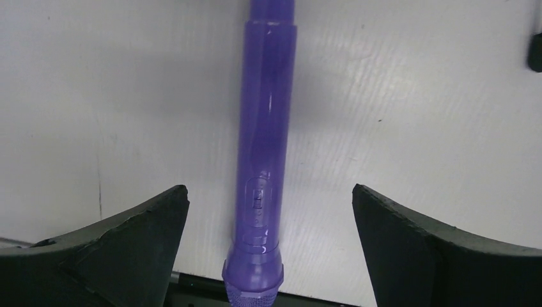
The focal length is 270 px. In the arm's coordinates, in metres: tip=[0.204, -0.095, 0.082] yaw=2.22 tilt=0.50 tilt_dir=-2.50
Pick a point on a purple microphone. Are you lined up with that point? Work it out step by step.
Purple microphone: pixel (253, 272)
Where the gripper would land: (271, 161)
Error right in the image: about -0.013 m
Error up in the image: about -0.085 m
Image right, in the arm's axes = (cos(yaw), sin(yaw)) = (cos(2.22), sin(2.22)) = (-0.605, 0.797)
Image up, in the arm's axes = (-sin(yaw), cos(yaw)) = (-0.797, -0.605)
Move = error right * image right + error up * image up = -0.013 * (-0.605, 0.797) + (-0.085) * (-0.797, -0.605) = (0.076, 0.041) m
Goal = tip + move = (0.204, -0.095) + (0.076, 0.041) = (0.280, -0.054) m
Distance to move = sqrt(0.076^2 + 0.041^2) = 0.086 m
Lined up (within 0.02 m)? 0.086 >= 0.02, so no
